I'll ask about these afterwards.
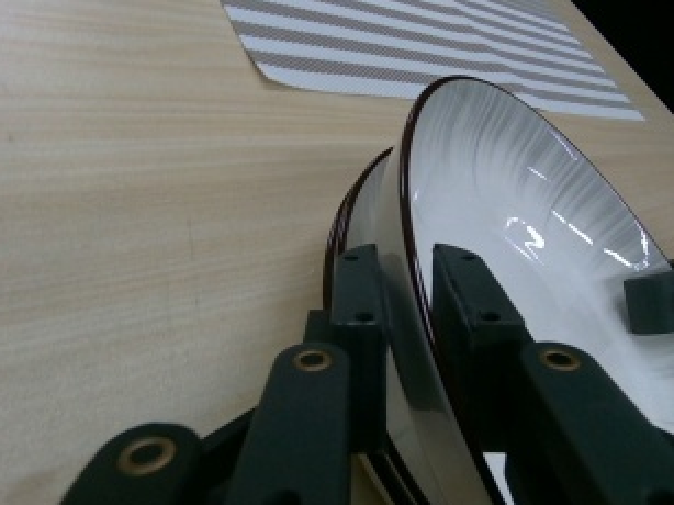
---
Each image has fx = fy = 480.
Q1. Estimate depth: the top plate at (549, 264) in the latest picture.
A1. approx. 203 millimetres

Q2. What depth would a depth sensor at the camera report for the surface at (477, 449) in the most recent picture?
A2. approx. 72 millimetres

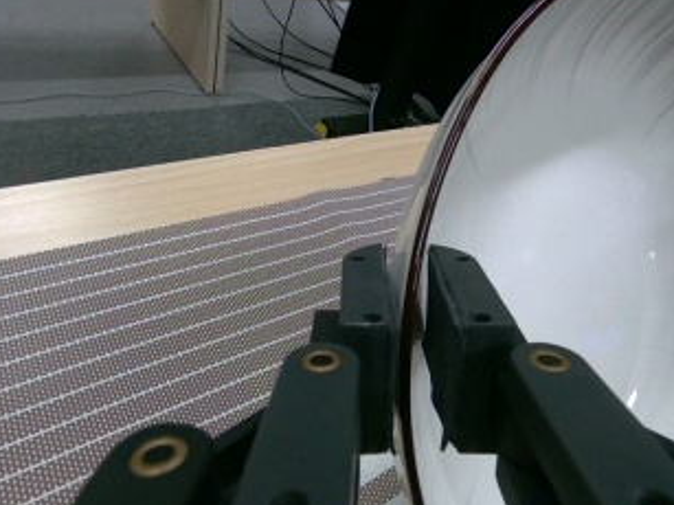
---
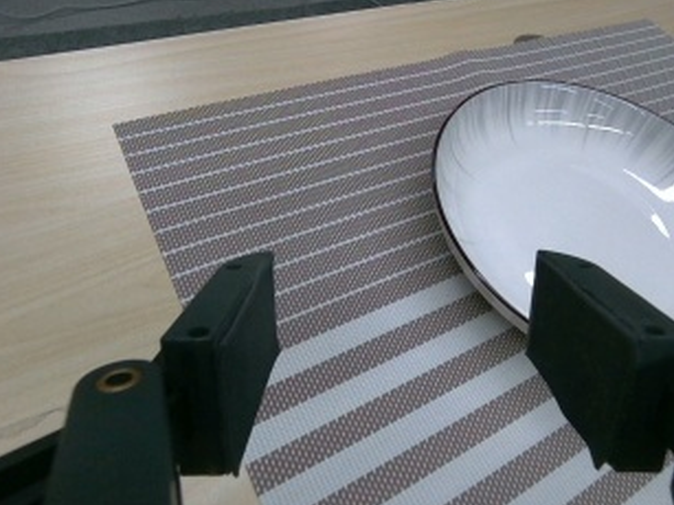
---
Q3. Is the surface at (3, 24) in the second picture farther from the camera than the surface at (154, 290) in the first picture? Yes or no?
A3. yes

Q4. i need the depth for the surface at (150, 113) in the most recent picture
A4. approx. 267 millimetres

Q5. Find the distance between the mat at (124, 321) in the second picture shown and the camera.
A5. approx. 248 millimetres

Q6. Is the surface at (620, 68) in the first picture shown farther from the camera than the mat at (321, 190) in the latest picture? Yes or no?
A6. yes

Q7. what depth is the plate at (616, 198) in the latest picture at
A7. approx. 267 millimetres

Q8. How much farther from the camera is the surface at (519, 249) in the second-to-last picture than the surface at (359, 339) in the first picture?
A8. 69 millimetres

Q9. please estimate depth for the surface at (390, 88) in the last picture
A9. approx. 306 millimetres

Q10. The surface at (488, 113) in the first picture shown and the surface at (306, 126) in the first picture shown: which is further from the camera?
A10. the surface at (306, 126) in the first picture shown

